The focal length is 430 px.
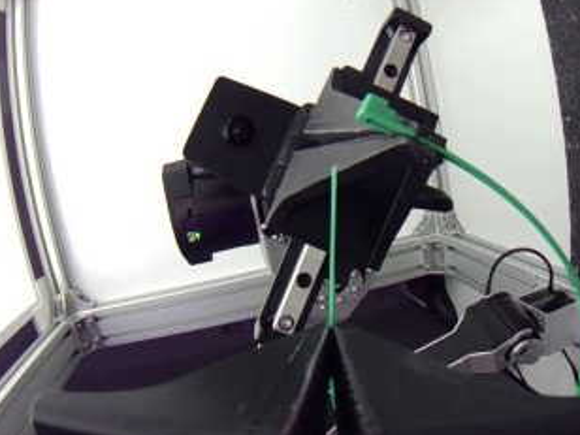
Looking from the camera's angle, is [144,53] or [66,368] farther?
[144,53]

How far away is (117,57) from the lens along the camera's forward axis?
0.711 m

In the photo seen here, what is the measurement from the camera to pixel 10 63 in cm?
64.4

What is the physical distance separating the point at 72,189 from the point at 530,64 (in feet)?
2.562

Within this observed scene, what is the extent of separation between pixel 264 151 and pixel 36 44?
0.738m

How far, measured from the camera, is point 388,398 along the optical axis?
0.054 metres

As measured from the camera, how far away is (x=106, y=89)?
0.718m

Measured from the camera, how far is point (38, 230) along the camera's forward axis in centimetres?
69.6

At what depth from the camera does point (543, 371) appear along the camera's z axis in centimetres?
55.3

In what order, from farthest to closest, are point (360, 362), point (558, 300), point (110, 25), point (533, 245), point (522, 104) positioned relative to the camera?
point (110, 25) > point (533, 245) > point (522, 104) > point (558, 300) > point (360, 362)

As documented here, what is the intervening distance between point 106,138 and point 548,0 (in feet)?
2.396

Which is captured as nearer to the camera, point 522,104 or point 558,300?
point 558,300

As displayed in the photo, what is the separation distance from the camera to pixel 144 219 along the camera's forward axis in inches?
30.02

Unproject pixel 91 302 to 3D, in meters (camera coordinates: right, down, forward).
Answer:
(-0.385, 0.160, 0.752)

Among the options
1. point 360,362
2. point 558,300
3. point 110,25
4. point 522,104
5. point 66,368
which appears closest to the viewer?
point 360,362

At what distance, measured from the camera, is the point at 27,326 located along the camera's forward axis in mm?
625

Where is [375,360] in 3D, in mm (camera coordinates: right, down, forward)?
(15, 26, 73)

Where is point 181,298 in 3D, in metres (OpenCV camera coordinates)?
(-0.198, 0.146, 0.754)

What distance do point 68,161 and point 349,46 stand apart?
572 millimetres

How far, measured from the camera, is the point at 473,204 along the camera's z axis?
711 millimetres

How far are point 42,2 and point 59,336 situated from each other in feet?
2.062

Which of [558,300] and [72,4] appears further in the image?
[72,4]

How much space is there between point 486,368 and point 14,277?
0.726 metres
